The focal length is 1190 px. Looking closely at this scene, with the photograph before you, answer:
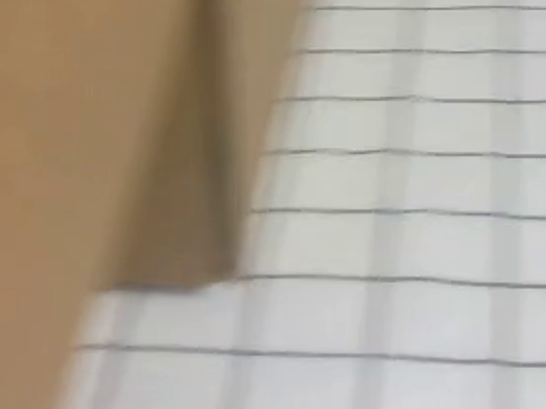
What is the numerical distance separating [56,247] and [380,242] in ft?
0.768

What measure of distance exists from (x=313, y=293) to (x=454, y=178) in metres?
0.089

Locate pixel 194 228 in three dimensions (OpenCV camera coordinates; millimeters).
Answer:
(-29, 9, 450)

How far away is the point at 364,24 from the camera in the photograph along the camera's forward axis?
61.0 centimetres

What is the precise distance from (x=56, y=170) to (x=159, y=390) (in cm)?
18.4

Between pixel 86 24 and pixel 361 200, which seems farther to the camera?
pixel 361 200

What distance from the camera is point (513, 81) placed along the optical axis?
56.2cm

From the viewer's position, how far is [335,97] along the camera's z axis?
564 mm

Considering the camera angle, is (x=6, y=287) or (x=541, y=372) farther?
(x=541, y=372)

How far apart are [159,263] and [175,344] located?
0.108ft

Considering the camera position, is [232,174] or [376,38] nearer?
[232,174]

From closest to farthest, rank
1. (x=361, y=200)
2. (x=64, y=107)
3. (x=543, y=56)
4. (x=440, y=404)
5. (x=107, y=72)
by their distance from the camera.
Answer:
1. (x=64, y=107)
2. (x=107, y=72)
3. (x=440, y=404)
4. (x=361, y=200)
5. (x=543, y=56)

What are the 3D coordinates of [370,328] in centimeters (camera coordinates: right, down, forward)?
(3.7, 4.7, 44.9)

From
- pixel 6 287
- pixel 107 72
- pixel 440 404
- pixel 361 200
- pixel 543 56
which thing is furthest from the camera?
pixel 543 56

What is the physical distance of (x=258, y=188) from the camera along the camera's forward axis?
51.5 cm

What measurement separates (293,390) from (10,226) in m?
0.207

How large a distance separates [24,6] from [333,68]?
0.352 meters

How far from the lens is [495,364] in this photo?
43.2cm

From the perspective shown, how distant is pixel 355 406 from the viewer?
422 mm

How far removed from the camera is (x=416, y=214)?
496 millimetres

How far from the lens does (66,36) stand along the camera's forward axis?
26.6 cm

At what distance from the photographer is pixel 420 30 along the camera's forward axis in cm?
60.3

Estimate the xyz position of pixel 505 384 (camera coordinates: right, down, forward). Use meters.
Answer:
(0.082, 0.063, 0.424)
